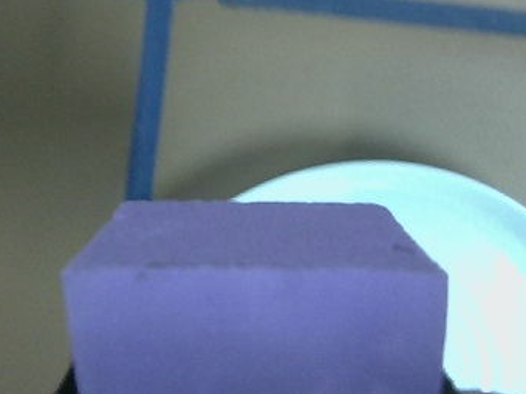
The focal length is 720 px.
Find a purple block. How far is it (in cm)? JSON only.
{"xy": [246, 332], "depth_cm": 11.7}
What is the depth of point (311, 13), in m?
0.262
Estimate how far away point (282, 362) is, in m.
0.117
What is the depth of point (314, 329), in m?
0.116
